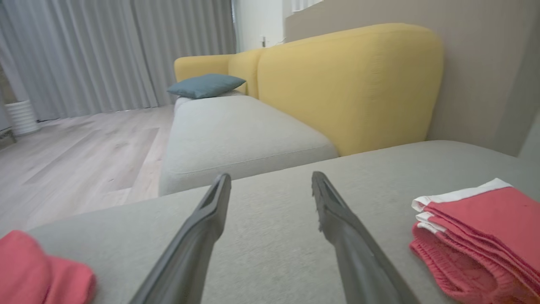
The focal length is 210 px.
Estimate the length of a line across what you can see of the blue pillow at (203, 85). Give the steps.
Physical span ≈ 64.9 cm
Edge pixels: (167, 91), (245, 80)
Span in pixels = √((245 - 167)² + (91 - 80)²) = 79 px
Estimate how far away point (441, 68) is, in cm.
62.3
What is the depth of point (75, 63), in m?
2.762
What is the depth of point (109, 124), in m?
2.422
